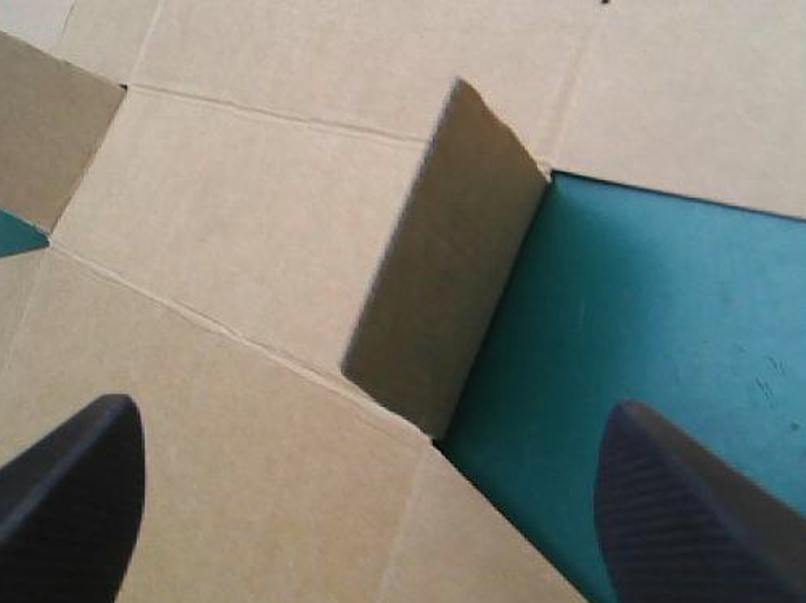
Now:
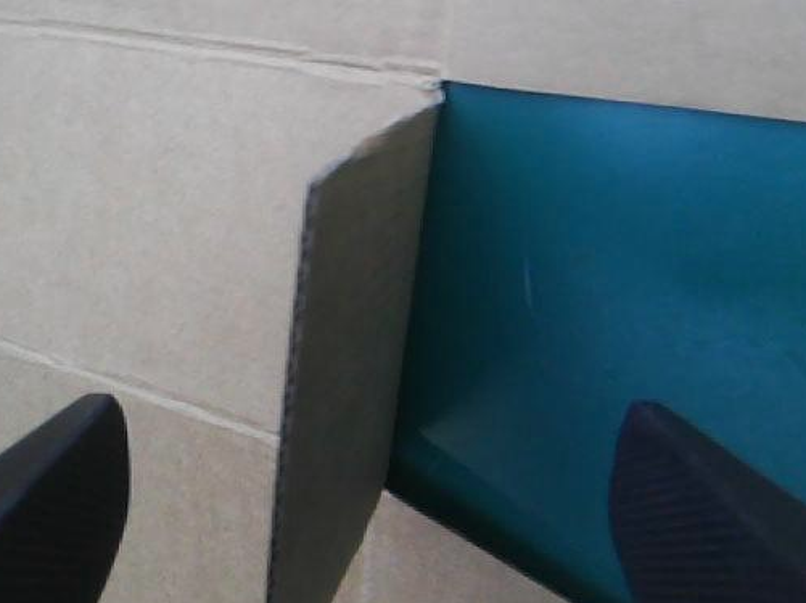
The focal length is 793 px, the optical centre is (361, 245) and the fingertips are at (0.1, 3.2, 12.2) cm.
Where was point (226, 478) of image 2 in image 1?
[320, 434]
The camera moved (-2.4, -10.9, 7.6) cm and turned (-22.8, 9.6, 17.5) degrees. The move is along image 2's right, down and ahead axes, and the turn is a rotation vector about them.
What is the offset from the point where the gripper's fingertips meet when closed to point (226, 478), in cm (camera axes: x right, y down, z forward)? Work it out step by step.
In image 1: (320, 434)
Lens distortion: small
Without the rotation = (320, 434) rotated by (22.8, -9.6, -17.5) degrees = (198, 143)
Parallax in y = 143 - 478 = -335 px
Pixels from centre = 143 - 245 = -102 px
Depth = (focal length * move down - pixels from centre * move ahead) / parallax = (793 * (-10.9) - (-102) * 7.6) / (-335) = (-8643.7 - (-775.2)) / (-335) = -7868.5 / (-335) = 23.5 cm
Right of the camera = (x - centre x) * depth / focal length = (226 - 361) * 23.5 / 793 = -4.0 cm
Down from the camera = (y - centre y) * depth / focal length = (478 - 245) * 23.5 / 793 = 6.9 cm
Offset = (right, down, depth) - fingertips = (-4.0, 6.9, 23.5) - (0.1, 3.2, 12.2) = (-4.1, 3.7, 11.3) cm
Would closing now pinch that exact spot? no
